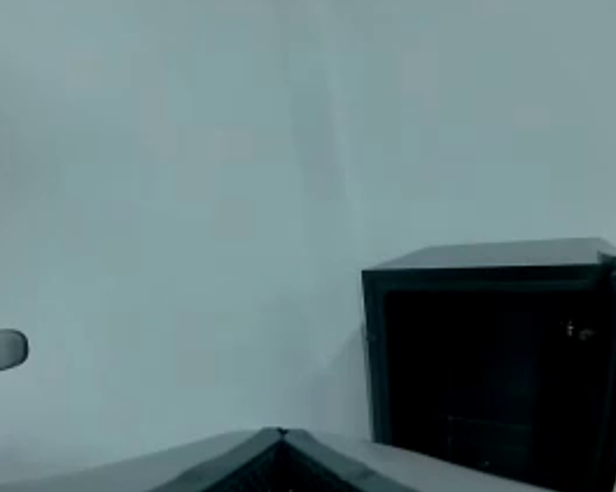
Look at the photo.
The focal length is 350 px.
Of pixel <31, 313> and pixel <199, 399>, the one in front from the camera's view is pixel <31, 313>.
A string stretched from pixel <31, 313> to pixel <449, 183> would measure 86.1 cm.
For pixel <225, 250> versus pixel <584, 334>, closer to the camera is pixel <584, 334>.
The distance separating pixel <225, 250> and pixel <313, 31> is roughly 63.8 cm.
